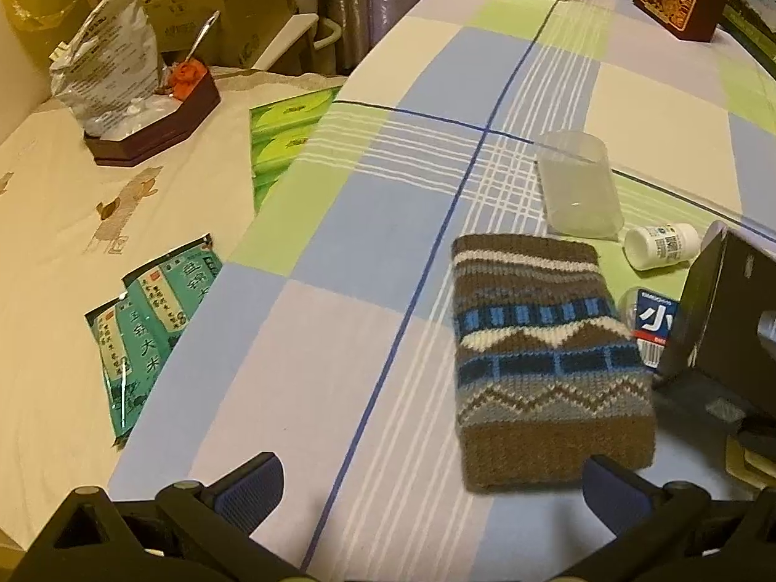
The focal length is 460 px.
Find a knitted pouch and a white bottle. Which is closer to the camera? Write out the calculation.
Knitted pouch: pixel (543, 356), depth ≈ 20.7 cm
White bottle: pixel (660, 244), depth ≈ 25.2 cm
Compare the depths: 20.7 < 25.2
Closer to the camera: knitted pouch
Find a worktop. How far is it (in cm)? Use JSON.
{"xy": [335, 300], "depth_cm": 25.4}
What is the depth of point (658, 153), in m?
0.325
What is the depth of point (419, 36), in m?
0.385
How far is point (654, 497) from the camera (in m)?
0.095
